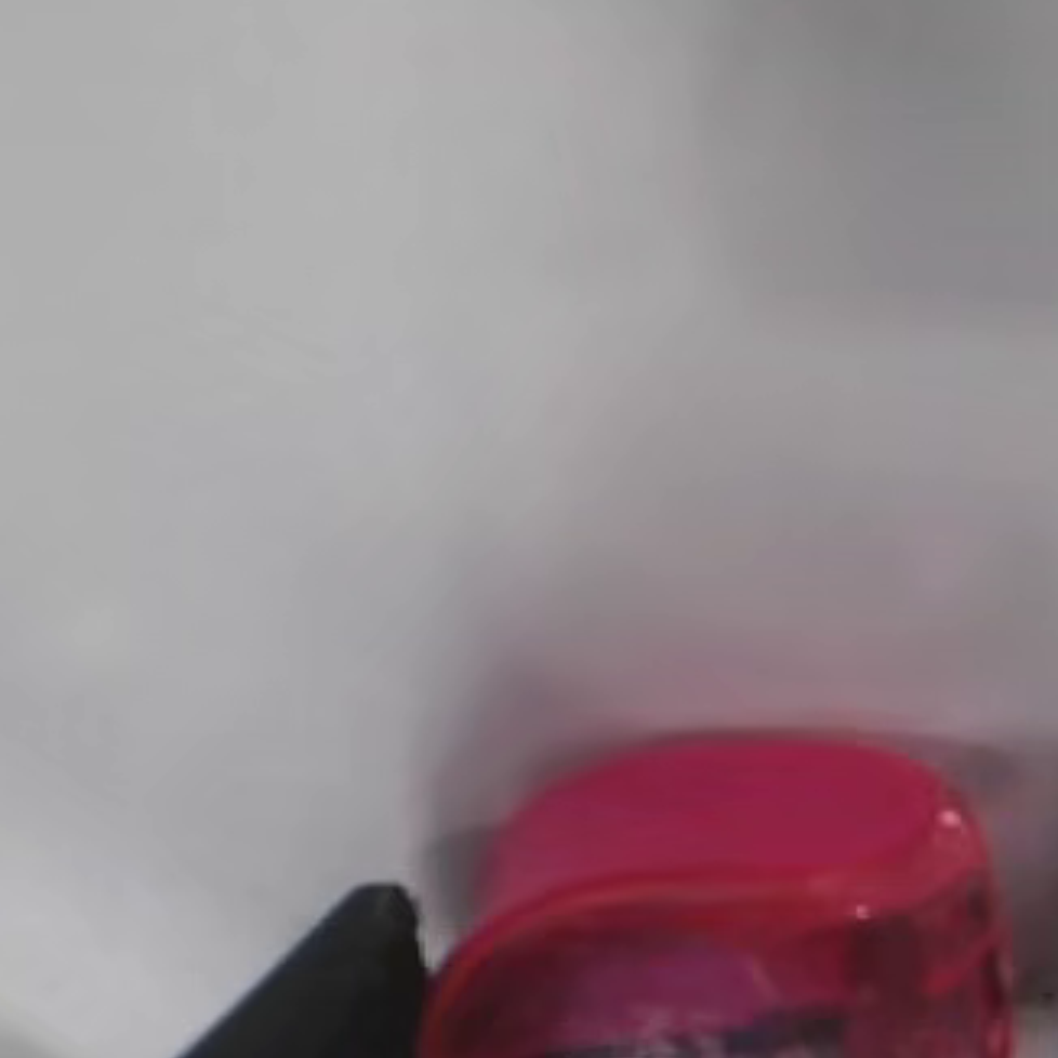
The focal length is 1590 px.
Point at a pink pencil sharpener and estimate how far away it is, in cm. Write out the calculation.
Location: (725, 1014)
Edge pixels: (426, 1010), (1010, 1010)
Size in the image = 1010 - 426 = 584 px
Real size ~ 4.0 cm
Distance from the camera = focal length * real size / size in the image = 1590 * 4.0 / 584 = 10.9 cm
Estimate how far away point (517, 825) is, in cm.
11.9
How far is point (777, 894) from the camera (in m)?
0.105
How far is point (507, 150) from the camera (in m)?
0.099
